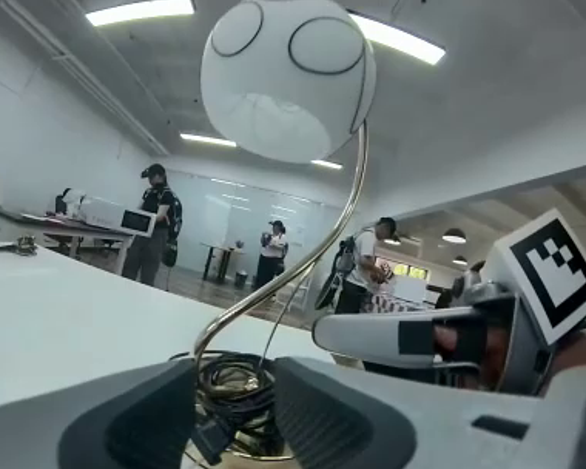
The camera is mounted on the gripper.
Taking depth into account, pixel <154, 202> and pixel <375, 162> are 512 centimetres apart.
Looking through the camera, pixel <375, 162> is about 567 centimetres away.
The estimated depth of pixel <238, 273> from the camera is 474 centimetres.
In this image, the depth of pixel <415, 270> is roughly 759 centimetres.
